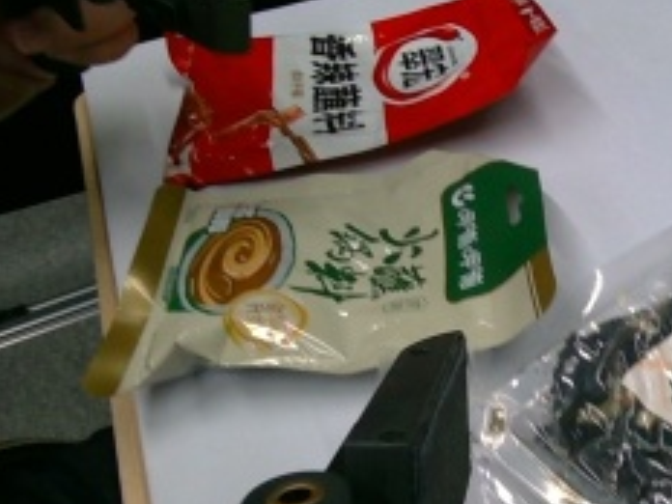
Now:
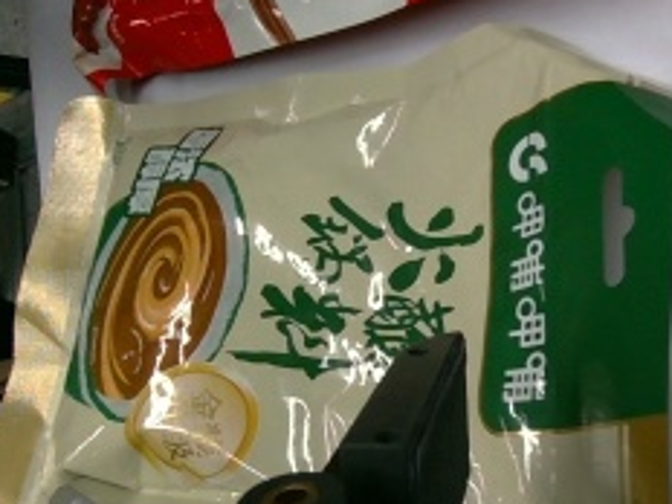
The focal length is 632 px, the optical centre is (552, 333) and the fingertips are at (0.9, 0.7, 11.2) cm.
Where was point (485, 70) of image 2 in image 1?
[433, 168]
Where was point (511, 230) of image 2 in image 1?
[455, 225]
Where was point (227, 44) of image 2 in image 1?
[270, 163]
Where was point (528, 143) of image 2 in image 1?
[462, 190]
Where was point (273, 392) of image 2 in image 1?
[316, 305]
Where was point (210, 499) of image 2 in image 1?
[270, 363]
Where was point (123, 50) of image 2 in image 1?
[194, 168]
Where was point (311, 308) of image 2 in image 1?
[335, 272]
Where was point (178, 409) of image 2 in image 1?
[257, 309]
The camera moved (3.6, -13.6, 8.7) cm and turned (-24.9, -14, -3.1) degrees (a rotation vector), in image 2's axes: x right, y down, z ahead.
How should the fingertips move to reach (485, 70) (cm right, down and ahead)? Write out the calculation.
Same point in image 1: (433, 168)
Lens distortion: small
With the camera's turn undone = (433, 168) rotated by (24.9, 14, 3.1) degrees = (601, -187)
Parallax in y = -187 - 70 = -257 px
Pixels from centre = -187 - 333 = -520 px
Depth = (focal length · move down - pixels from centre · move ahead) / parallax = (632 · (-13.6) - (-520) · 8.7) / (-257) = (-8595.2 - (-4524)) / (-257) = -4071.2 / (-257) = 15.8 cm
Right of the camera = (x - centre x) · depth / focal length = (485 - 552) · 15.8 / 632 = -1.7 cm
Down from the camera = (y - centre y) · depth / focal length = (70 - 333) · 15.8 / 632 = -6.6 cm
From the fingertips = (right, down, depth) - fingertips = (-1.7, -6.6, 15.8) - (0.9, 0.7, 11.2) = (-2.6, -7.3, 4.6) cm
Would closing now pinch that exact spot? no
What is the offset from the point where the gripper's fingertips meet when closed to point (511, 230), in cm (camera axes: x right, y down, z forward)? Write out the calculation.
Same point in image 1: (455, 225)
Lens distortion: small
With the camera's turn undone = (455, 225) rotated by (24.9, 14, 3.1) degrees = (625, -104)
Parallax in y = -104 - 230 = -334 px
Pixels from centre = -104 - 333 = -437 px
Depth = (focal length · move down - pixels from centre · move ahead) / parallax = (632 · (-13.6) - (-437) · 8.7) / (-334) = (-8595.2 - (-3801.9)) / (-334) = -4793.3 / (-334) = 14.4 cm
Right of the camera = (x - centre x) · depth / focal length = (511 - 552) · 14.4 / 632 = -0.9 cm
Down from the camera = (y - centre y) · depth / focal length = (230 - 333) · 14.4 / 632 = -2.3 cm
From the fingertips = (right, down, depth) - fingertips = (-0.9, -2.3, 14.4) - (0.9, 0.7, 11.2) = (-1.8, -3.0, 3.2) cm
Would closing now pinch that exact spot? no
